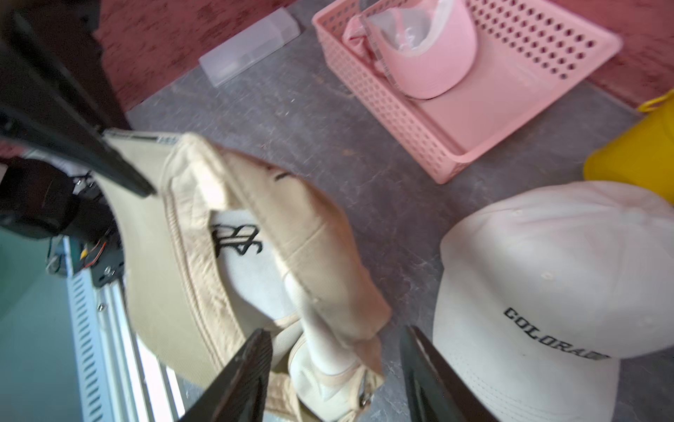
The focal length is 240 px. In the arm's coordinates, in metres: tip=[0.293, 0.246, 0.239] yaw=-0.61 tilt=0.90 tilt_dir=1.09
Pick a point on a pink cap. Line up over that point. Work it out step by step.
Pink cap: pixel (430, 55)
Going straight down, the gripper lands at: (342, 337)
Error right in the image: about 0.133 m
Error up in the image: about 0.388 m
Image right, in the arm's axes = (cos(yaw), sin(yaw)) = (cos(-0.61), sin(-0.61)) = (0.820, -0.573)
Image up, in the arm's axes = (-sin(yaw), cos(yaw)) = (0.573, 0.820)
Move = error right * image right + error up * image up = 0.133 * (0.820, -0.573) + 0.388 * (0.573, 0.820) = (0.331, 0.242) m
New position = tip + move = (0.293, 0.246) + (0.331, 0.242) = (0.624, 0.488) m
Distance to move = sqrt(0.331^2 + 0.242^2) = 0.410 m
Lined up to begin with (within 0.02 m)? 0.410 >= 0.02, so no
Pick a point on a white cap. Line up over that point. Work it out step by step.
White cap: pixel (546, 262)
Going straight down, the gripper lands at: (342, 337)
Error right in the image: about 0.160 m
Error up in the image: about 0.050 m
Image right, in the arm's axes = (cos(yaw), sin(yaw)) = (cos(-0.61), sin(-0.61)) = (0.820, -0.573)
Image up, in the arm's axes = (-sin(yaw), cos(yaw)) = (0.573, 0.820)
Move = error right * image right + error up * image up = 0.160 * (0.820, -0.573) + 0.050 * (0.573, 0.820) = (0.160, -0.051) m
New position = tip + move = (0.293, 0.246) + (0.160, -0.051) = (0.453, 0.195) m
Distance to move = sqrt(0.160^2 + (-0.051)^2) = 0.168 m
Lined up to begin with (within 0.02 m)? 0.168 >= 0.02, so no
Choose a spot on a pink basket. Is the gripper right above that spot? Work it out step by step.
Pink basket: pixel (401, 109)
Going straight down, the gripper lands at: (342, 337)
Error right in the image: about 0.065 m
Error up in the image: about 0.243 m
Image right, in the arm's axes = (cos(yaw), sin(yaw)) = (cos(-0.61), sin(-0.61)) = (0.820, -0.573)
Image up, in the arm's axes = (-sin(yaw), cos(yaw)) = (0.573, 0.820)
Move = error right * image right + error up * image up = 0.065 * (0.820, -0.573) + 0.243 * (0.573, 0.820) = (0.193, 0.162) m
New position = tip + move = (0.293, 0.246) + (0.193, 0.162) = (0.486, 0.408) m
Distance to move = sqrt(0.193^2 + 0.162^2) = 0.252 m
Lined up (within 0.02 m)? 0.252 >= 0.02, so no
